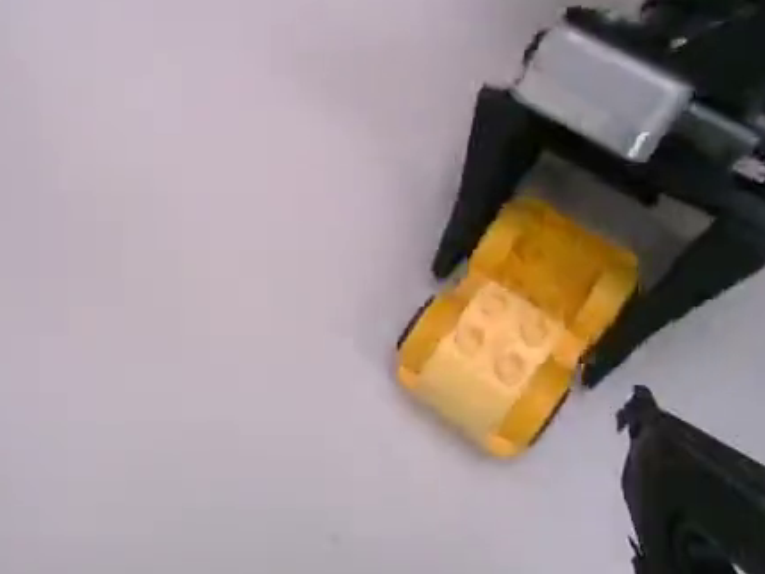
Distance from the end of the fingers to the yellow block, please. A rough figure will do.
Roughly 0.17 meters.
